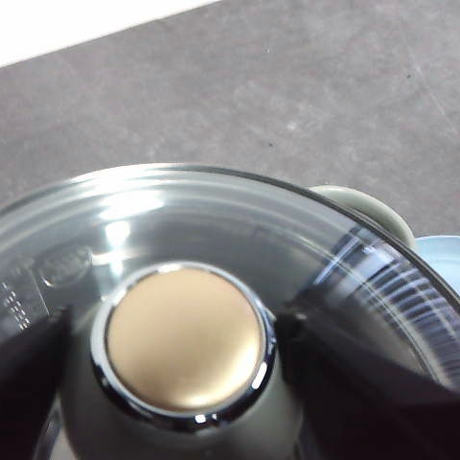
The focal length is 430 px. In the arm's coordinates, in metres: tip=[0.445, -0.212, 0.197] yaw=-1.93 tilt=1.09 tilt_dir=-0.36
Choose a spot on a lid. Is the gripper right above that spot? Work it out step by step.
Lid: pixel (61, 248)
Spot straight below the gripper: (180, 335)
Gap right in the picture ≈ -0.056 m
Gap up in the picture ≈ 0.073 m
Picture right, in the arm's axes = (cos(yaw), sin(yaw)) = (cos(-1.93), sin(-1.93)) = (-0.352, -0.936)
Picture up, in the arm's axes = (-sin(yaw), cos(yaw)) = (0.936, -0.352)
Move = gap right × picture right + gap up × picture up = -0.056 × (-0.352, -0.936) + 0.073 × (0.936, -0.352) = (0.088, 0.027) m
New position = tip + move = (0.445, -0.212) + (0.088, 0.027) = (0.533, -0.185) m
Distance to move = √(0.088² + 0.027²) = 0.092 m
Lined up (within 0.02 m)? 0.092 ≥ 0.02, so no
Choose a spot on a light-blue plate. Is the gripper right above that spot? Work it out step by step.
Light-blue plate: pixel (449, 254)
Spot straight below the gripper: (180, 335)
Gap right in the picture ≈ 0.211 m
Gap up in the picture ≈ 0.153 m
Picture right, in the arm's axes = (cos(yaw), sin(yaw)) = (cos(-1.93), sin(-1.93)) = (-0.352, -0.936)
Picture up, in the arm's axes = (-sin(yaw), cos(yaw)) = (0.936, -0.352)
Move = gap right × picture right + gap up × picture up = 0.211 × (-0.352, -0.936) + 0.153 × (0.936, -0.352) = (0.069, -0.251) m
New position = tip + move = (0.445, -0.212) + (0.069, -0.251) = (0.514, -0.463) m
Distance to move = √(0.069² + (-0.251)²) = 0.260 m
Lined up (within 0.02 m)? 0.260 ≥ 0.02, so no
